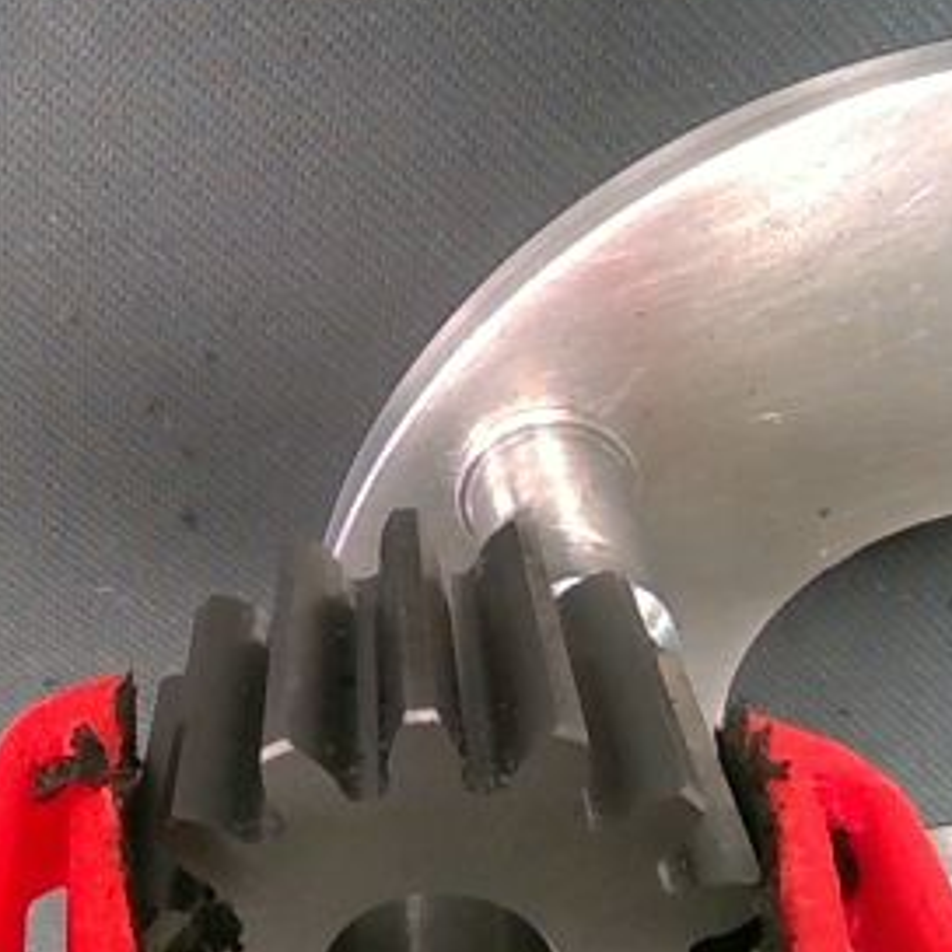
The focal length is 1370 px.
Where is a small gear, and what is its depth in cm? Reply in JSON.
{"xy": [449, 796], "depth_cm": 7.8}
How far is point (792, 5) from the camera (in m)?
0.117
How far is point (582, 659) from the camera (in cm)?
8.7
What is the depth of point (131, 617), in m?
0.151
